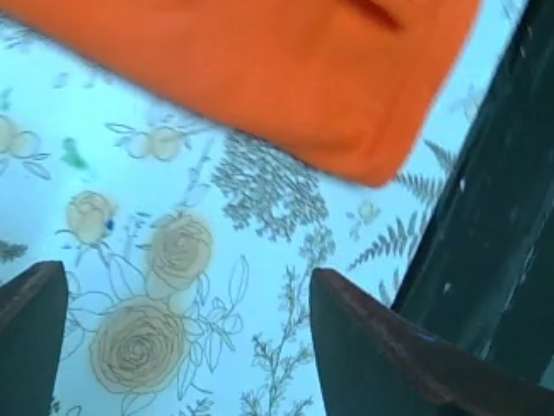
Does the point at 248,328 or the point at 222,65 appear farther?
the point at 248,328

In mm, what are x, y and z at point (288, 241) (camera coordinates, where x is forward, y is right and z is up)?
(284, 4, -14)

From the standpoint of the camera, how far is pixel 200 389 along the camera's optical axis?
275 mm

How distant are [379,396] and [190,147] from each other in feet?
0.546

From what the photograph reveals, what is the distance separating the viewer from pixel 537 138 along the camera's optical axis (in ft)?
1.165

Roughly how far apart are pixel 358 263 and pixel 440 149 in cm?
6.6

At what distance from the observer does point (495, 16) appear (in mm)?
322

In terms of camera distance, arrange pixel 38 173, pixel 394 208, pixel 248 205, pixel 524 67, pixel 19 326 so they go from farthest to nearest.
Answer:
pixel 524 67
pixel 394 208
pixel 248 205
pixel 38 173
pixel 19 326

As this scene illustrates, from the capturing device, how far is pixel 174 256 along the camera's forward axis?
257mm

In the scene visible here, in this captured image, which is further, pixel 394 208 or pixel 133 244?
pixel 394 208

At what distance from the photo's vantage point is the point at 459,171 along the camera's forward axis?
0.330 meters

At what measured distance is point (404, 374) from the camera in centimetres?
8.9

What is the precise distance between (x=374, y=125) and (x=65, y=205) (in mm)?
127

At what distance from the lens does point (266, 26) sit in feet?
0.820

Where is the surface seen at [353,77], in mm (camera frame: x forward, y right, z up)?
(269, 30, 51)

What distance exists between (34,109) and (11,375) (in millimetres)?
133

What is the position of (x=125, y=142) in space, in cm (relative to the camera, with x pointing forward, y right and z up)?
(23.7, -5.5, 2.4)

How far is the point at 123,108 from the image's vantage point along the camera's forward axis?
234mm

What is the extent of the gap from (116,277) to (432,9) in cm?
16.0

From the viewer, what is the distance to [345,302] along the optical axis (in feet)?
0.400

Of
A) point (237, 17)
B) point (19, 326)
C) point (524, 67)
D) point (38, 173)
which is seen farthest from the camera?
point (524, 67)

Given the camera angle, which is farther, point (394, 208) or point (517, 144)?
point (517, 144)

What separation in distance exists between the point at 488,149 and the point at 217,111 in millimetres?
154
